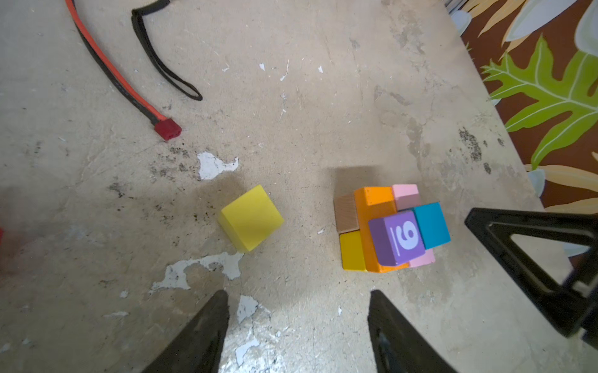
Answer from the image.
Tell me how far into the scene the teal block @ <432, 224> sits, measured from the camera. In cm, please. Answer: Roughly 15.6 cm.
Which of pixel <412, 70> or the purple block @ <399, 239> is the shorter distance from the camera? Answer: The purple block @ <399, 239> is closest.
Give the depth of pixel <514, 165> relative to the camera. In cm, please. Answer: About 38.3 cm.
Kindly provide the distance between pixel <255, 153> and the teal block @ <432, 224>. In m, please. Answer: About 0.146 m, straight-line.
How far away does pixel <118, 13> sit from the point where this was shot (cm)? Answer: Its depth is about 16.5 cm.
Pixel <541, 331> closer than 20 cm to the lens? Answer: No
